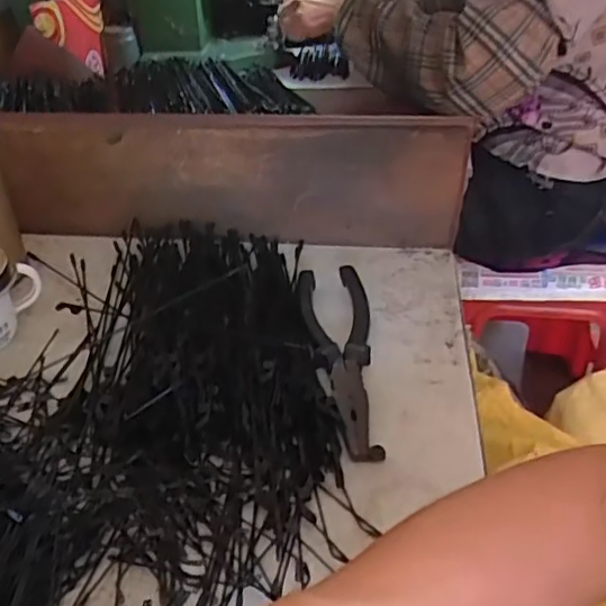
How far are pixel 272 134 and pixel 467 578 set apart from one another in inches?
15.01

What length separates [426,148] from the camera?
54.6 centimetres

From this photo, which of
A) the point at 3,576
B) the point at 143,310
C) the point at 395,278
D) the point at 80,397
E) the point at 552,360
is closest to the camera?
the point at 3,576

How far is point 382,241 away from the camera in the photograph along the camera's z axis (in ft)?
1.955

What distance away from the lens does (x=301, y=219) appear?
594 millimetres

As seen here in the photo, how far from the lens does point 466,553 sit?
0.282 metres

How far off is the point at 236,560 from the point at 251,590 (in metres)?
0.020

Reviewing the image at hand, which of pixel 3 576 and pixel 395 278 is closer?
pixel 3 576

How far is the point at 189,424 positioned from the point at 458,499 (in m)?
0.176

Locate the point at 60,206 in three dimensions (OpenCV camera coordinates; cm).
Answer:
(-22.2, -8.8, 59.0)

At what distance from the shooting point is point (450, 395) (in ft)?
1.498

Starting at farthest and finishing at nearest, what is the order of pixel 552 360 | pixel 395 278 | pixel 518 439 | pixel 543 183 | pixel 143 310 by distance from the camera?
pixel 552 360, pixel 543 183, pixel 518 439, pixel 395 278, pixel 143 310

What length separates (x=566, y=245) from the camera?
0.958m

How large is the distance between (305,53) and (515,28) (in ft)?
1.267

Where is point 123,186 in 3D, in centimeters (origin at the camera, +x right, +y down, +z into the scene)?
(-16.0, -10.4, 57.7)

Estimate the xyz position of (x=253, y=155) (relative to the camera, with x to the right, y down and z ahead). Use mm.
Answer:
(-43, -126, 562)

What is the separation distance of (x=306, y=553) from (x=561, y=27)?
0.643 metres

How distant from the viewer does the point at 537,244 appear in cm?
95.5

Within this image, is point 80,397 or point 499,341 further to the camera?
point 499,341

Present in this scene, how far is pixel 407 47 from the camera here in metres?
0.794

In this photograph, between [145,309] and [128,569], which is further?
[145,309]

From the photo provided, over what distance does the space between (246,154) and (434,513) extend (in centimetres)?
35.6

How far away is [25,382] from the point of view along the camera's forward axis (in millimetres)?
461
